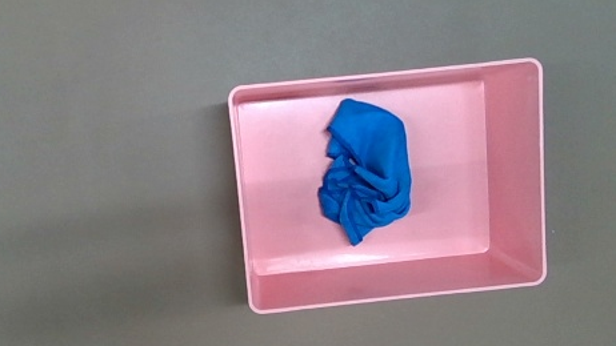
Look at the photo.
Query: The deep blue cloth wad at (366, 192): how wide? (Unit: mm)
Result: It measures about 94mm.
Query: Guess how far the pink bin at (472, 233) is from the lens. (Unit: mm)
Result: Maybe 641mm.
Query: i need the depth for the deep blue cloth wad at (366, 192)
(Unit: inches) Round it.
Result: Maybe 23in.
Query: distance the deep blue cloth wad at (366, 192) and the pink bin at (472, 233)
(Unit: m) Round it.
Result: They're about 0.16m apart.
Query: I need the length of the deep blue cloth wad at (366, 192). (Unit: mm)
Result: 162mm, roughly.
